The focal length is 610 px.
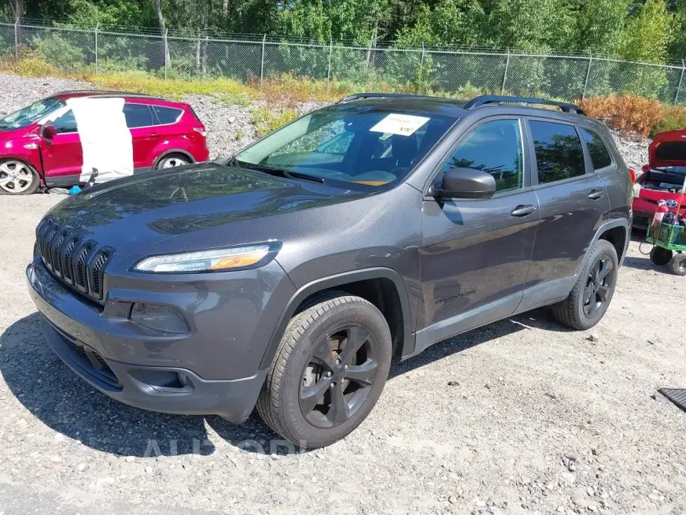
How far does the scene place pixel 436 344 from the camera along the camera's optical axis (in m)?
4.75

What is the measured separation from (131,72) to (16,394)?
63.9 feet

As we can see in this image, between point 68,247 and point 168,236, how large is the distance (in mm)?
618

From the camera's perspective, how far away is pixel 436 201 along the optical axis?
3477 millimetres

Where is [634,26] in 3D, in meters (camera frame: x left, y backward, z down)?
(-14.85, -31.03, -11.76)

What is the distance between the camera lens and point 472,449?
3354 mm

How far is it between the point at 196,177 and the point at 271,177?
1.54ft

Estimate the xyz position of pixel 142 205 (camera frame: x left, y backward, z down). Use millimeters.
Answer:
(1034, -3146, -266)

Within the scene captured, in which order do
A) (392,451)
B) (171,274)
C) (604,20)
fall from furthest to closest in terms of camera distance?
(604,20)
(392,451)
(171,274)

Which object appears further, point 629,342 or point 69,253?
point 629,342

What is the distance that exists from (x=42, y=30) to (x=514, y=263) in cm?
2185

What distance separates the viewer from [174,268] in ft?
8.68

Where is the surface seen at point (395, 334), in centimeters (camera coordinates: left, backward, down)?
(-30, -346, 44)

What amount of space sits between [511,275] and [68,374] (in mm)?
2894

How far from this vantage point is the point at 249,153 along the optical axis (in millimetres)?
4332

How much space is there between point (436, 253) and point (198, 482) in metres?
1.72

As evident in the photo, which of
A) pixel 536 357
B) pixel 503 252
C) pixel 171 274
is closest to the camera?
pixel 171 274

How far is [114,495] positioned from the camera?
2.76 meters

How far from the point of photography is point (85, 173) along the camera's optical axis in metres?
9.72

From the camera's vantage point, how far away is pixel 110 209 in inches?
124

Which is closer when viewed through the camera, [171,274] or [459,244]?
[171,274]

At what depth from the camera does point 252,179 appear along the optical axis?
362 centimetres

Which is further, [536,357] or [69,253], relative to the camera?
[536,357]
